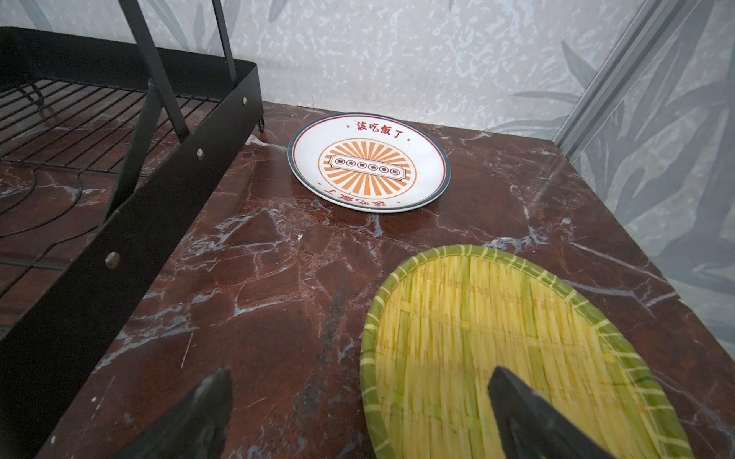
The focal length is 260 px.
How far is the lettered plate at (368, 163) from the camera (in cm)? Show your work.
Real span ≈ 17.9 cm
Opposite edges: (288, 148), (449, 177)
Span in the image = sqrt((449 - 288)^2 + (177 - 148)^2) = 164 px
Distance = focal length * real span / span in the image = 260 * 17.9 / 164 = 28.4 cm
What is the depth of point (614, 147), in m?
0.364
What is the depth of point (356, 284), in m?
0.206
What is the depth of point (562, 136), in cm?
41.9
